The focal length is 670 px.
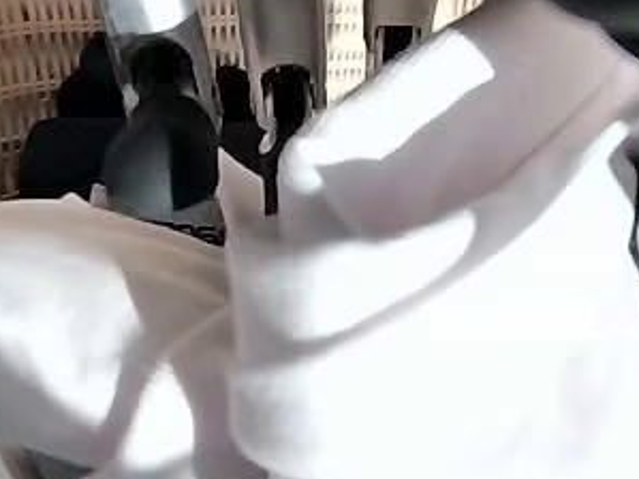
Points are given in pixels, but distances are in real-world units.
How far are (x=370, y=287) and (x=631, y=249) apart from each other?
0.129ft

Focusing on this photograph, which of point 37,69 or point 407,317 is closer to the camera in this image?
point 407,317

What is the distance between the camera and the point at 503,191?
0.086m

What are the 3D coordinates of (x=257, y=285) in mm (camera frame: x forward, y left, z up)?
(86, 8, -6)

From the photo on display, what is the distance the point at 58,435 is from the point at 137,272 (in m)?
0.031

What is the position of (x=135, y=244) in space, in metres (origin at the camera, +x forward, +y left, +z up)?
(0.120, 0.033, -0.001)

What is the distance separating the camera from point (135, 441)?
0.350 ft

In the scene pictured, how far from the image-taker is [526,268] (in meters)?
0.086

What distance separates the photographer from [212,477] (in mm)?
106

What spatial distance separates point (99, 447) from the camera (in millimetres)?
112

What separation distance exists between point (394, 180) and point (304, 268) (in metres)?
0.016

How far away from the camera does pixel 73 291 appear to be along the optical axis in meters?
0.115

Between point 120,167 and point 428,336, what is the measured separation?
62 millimetres

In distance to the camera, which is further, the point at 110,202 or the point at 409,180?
the point at 110,202

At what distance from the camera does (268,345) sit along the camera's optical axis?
8.6 centimetres

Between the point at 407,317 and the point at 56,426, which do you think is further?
the point at 56,426

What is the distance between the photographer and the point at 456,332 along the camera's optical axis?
0.085m

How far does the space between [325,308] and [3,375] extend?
0.064 metres

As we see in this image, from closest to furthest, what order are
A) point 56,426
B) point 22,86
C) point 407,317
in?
1. point 407,317
2. point 56,426
3. point 22,86

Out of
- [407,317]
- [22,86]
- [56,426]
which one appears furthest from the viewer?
[22,86]

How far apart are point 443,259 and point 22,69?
1.190 feet

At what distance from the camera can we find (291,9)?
124 millimetres

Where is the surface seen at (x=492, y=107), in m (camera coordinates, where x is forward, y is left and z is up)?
(0.088, -0.022, 0.017)
